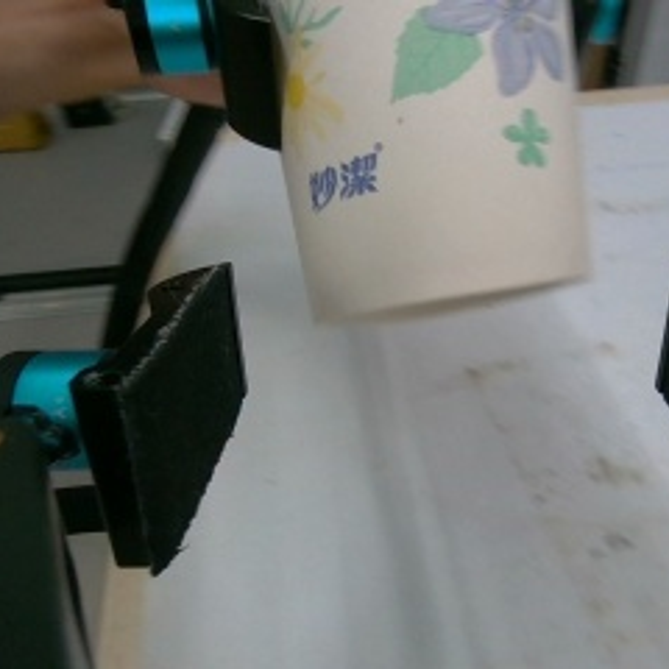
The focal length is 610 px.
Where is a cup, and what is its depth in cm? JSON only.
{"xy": [405, 51], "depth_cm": 9.3}
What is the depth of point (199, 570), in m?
0.21
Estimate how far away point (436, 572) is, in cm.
20.5
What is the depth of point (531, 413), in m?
0.26
